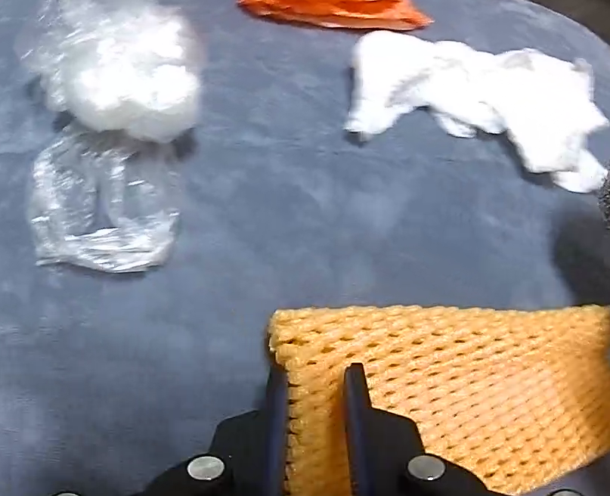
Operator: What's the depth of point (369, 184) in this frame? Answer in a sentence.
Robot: The z-distance from the camera to point (369, 184) is 7.5 inches.
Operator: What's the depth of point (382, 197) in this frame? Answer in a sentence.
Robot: The z-distance from the camera to point (382, 197) is 7.4 inches.
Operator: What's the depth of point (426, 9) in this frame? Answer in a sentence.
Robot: The z-distance from the camera to point (426, 9) is 12.7 inches.
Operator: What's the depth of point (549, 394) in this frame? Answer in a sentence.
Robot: The z-distance from the camera to point (549, 394) is 5.4 inches.
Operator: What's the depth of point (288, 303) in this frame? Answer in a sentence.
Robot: The z-distance from the camera to point (288, 303) is 6.0 inches.
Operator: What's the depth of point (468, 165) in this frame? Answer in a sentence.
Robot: The z-distance from the camera to point (468, 165) is 8.4 inches.
